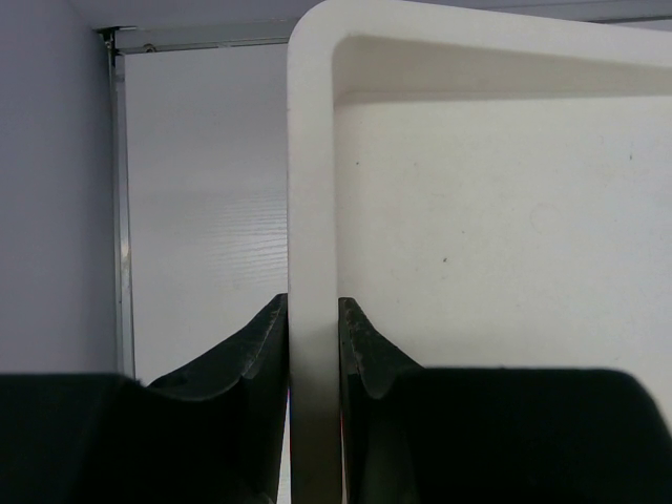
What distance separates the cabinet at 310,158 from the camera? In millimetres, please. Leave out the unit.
117

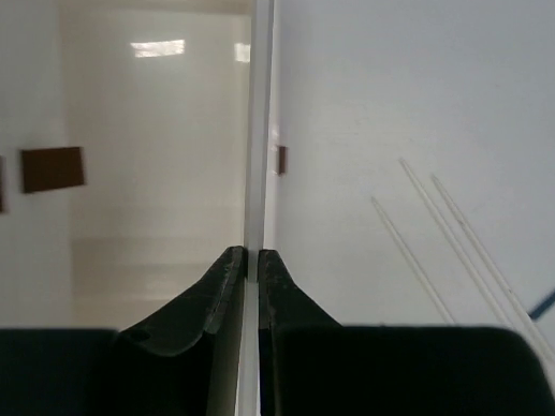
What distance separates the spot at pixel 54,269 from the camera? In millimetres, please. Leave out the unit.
311

